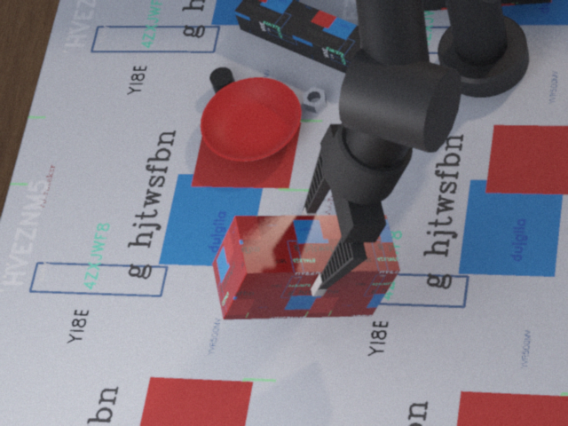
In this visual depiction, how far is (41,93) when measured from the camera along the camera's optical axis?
8.210ft

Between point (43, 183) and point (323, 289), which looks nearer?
point (323, 289)

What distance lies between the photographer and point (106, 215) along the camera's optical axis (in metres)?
2.381

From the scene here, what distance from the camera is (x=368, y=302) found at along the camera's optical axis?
212.8 centimetres

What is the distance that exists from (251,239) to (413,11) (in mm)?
328

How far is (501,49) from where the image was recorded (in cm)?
233.9

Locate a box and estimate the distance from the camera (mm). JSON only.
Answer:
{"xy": [290, 266], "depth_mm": 2047}

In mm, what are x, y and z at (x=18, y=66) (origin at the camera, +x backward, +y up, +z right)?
(-3497, 253, -457)

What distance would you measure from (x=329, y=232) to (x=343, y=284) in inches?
2.16

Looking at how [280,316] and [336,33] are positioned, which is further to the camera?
[336,33]

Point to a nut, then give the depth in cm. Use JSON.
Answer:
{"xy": [314, 95], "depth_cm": 241.0}

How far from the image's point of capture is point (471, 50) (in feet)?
7.629

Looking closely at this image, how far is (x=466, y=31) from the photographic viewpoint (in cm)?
229.8

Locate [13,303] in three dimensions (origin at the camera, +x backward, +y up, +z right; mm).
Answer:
(-2338, -104, -311)

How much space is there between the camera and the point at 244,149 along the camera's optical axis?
7.836ft

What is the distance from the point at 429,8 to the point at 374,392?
52.0 cm

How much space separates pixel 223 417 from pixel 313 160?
342mm

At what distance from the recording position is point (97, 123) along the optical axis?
8.067ft

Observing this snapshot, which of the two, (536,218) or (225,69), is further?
(225,69)
